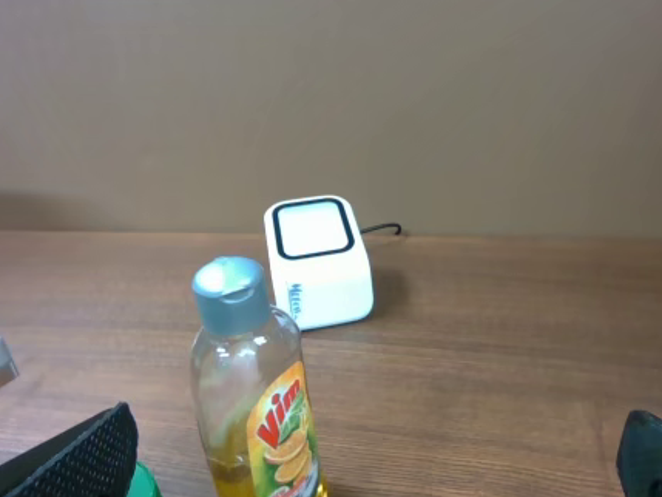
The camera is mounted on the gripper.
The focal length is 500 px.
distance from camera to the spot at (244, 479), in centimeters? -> Close to 25.0 centimetres.
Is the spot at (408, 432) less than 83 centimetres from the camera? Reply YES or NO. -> YES
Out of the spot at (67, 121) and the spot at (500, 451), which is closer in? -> The spot at (500, 451), I think.
